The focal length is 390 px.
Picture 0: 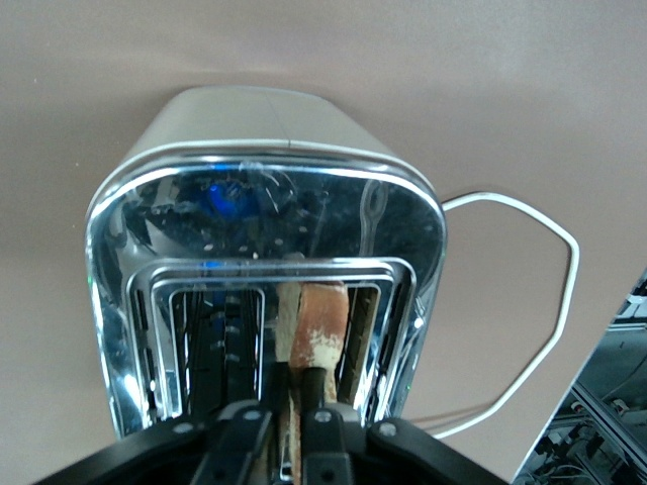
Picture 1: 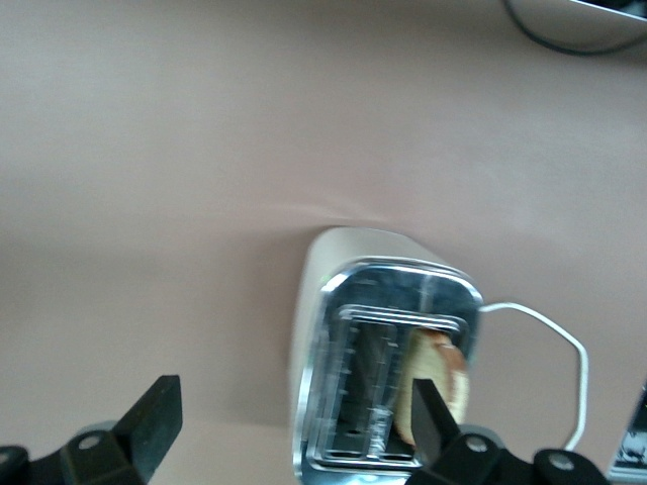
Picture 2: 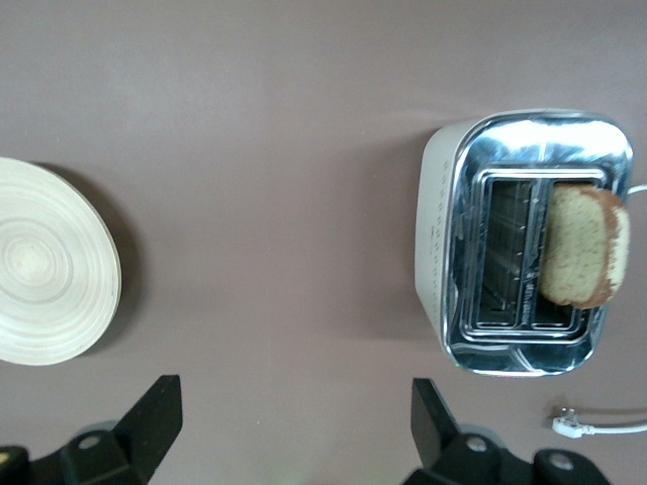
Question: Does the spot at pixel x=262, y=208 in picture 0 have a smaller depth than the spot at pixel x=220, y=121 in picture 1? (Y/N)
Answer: Y.

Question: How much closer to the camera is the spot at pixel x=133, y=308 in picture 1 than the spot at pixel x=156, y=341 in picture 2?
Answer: 9.7 centimeters.

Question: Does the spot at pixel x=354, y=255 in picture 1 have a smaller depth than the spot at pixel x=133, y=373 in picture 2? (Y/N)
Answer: Y.

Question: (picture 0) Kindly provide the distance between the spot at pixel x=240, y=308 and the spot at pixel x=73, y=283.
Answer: 24.9 centimeters.

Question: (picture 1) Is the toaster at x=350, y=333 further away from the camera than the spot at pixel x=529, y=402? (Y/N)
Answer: N.

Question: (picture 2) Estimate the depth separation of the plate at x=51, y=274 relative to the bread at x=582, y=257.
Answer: 22.0 centimeters.

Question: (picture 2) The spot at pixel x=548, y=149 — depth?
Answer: 32.7 centimeters.

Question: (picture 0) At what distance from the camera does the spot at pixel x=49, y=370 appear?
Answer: 37.2 centimeters.

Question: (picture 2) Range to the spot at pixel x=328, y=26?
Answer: 47.6 centimeters.

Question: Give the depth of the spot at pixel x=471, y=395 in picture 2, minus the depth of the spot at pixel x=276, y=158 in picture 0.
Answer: 44.8 centimeters.

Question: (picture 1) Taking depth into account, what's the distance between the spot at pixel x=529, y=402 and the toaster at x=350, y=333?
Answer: 41.8 centimeters.

